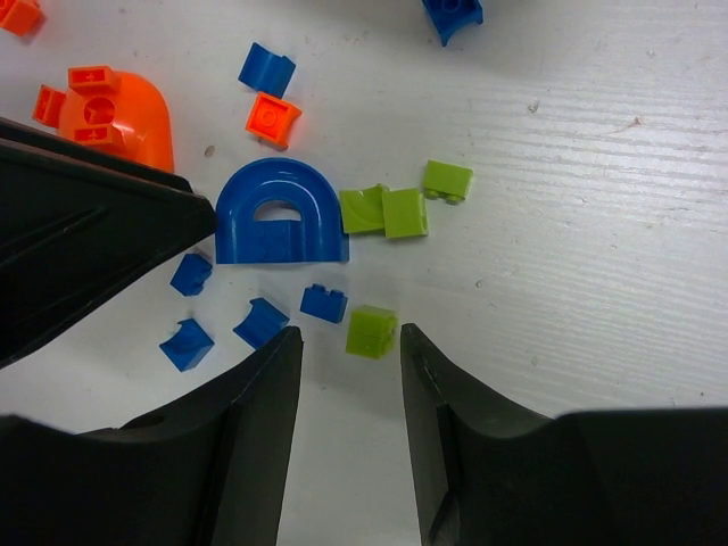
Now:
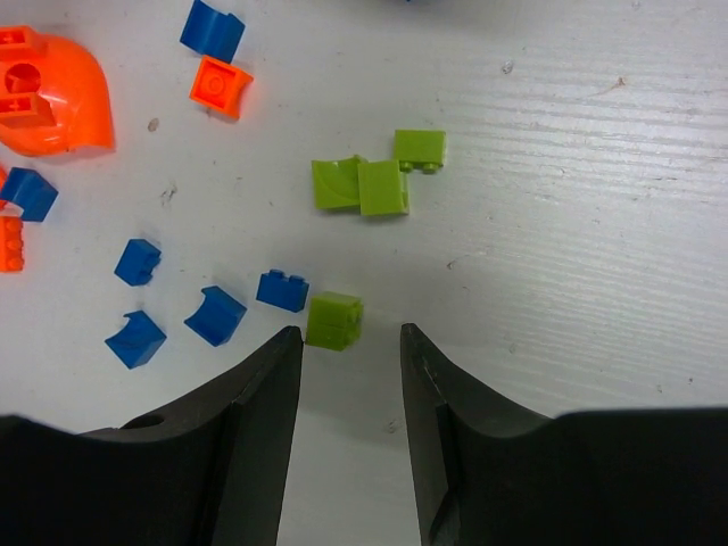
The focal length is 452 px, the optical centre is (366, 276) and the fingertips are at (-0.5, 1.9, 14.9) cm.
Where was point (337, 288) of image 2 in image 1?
[374, 302]
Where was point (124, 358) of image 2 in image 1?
[176, 362]
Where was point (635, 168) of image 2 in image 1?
[650, 199]
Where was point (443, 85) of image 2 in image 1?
[474, 122]
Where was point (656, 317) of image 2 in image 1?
[670, 335]
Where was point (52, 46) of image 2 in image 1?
[125, 82]
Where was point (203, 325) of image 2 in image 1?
[249, 333]
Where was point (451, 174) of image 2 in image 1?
[479, 201]
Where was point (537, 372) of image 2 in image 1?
[558, 384]
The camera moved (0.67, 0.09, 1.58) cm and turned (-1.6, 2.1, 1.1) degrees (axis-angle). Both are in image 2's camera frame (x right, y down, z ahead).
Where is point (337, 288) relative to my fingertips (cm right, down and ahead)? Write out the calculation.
In image 1: (374, 302)
Lens distortion: small
Without the rotation = (374, 302) rotated by (1.6, -2.1, -1.1) degrees = (358, 289)
Parallax in x = 358 - 337 = 21 px
Pixels from centre = 358 - 366 = -8 px
Depth = (focal length * move right - pixels from centre * move ahead) / parallax = (452 * 0.67 - (-8) * 1.58) / 21 = (302.84 - (-12.64)) / 21 = 315.48 / 21 = 15.0 cm
Right of the camera = (x - centre x) * depth / focal length = (337 - 366) * 15.0 / 452 = -1.0 cm
Down from the camera = (y - centre y) * depth / focal length = (288 - 276) * 15.0 / 452 = 0.4 cm
From the fingertips = (right, down, depth) - fingertips = (-1.0, 0.4, 15.0) - (-0.5, 1.9, 14.9) = (-0.5, -1.5, 0.1) cm
Between the fingers? maybe
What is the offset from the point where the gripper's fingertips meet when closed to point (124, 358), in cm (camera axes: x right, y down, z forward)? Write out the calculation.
In image 1: (176, 362)
Lens distortion: small
Without the rotation = (176, 362) rotated by (1.6, -2.1, -1.1) degrees = (159, 354)
Parallax in x = 159 - 124 = 35 px
Pixels from centre = 159 - 366 = -207 px
Depth = (focal length * move right - pixels from centre * move ahead) / parallax = (452 * 0.67 - (-207) * 1.58) / 35 = (302.84 - (-327.06)) / 35 = 629.9 / 35 = 18.0 cm
Right of the camera ≈ -9.8 cm
Down from the camera ≈ 3.3 cm
From the fingertips = (right, down, depth) - fingertips = (-9.8, 3.3, 18.0) - (-0.5, 1.9, 14.9) = (-9.3, 1.4, 3.1) cm
Between the fingers? no
